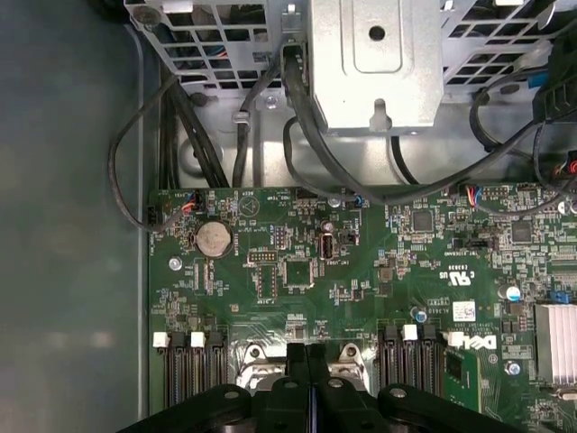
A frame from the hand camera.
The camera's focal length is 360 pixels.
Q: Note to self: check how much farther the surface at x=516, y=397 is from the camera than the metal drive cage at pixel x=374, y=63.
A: 72 millimetres.
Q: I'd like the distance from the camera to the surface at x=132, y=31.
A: 198 millimetres.
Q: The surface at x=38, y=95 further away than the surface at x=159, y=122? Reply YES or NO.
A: NO.
